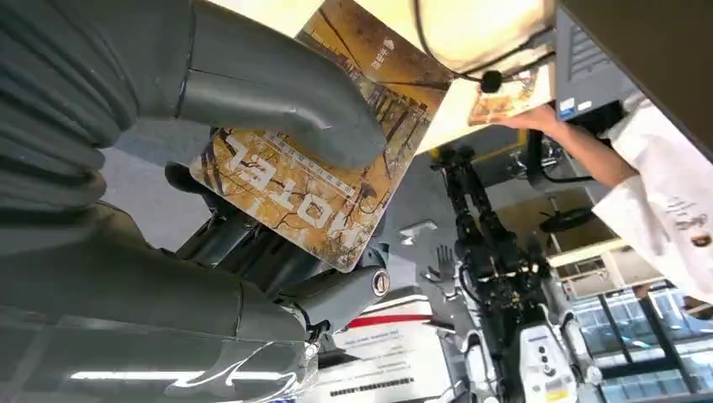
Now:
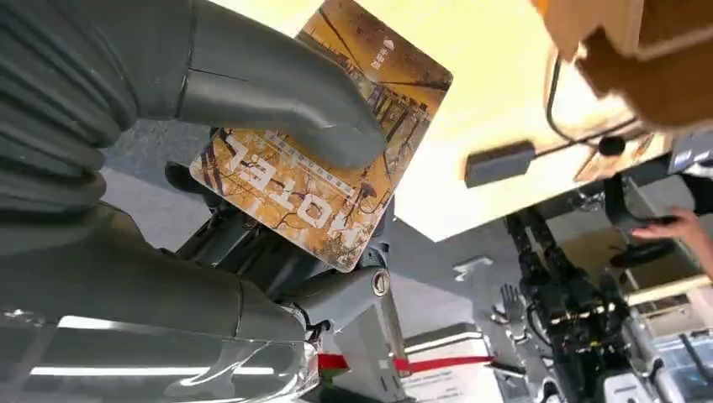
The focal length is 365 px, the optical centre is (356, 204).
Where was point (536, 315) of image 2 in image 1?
[467, 274]
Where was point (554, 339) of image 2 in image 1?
[481, 296]
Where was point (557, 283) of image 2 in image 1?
[489, 245]
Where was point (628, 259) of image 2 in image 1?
[555, 224]
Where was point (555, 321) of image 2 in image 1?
[484, 280]
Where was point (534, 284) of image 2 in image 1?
[467, 245]
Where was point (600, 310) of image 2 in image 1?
[525, 270]
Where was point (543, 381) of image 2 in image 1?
[468, 333]
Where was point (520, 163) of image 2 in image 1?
hidden
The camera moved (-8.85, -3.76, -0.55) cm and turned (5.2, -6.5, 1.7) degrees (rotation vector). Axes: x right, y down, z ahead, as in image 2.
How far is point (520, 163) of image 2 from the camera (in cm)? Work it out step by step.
Match in image 1: hidden, so can't triangulate
Depth: about 42.0 cm
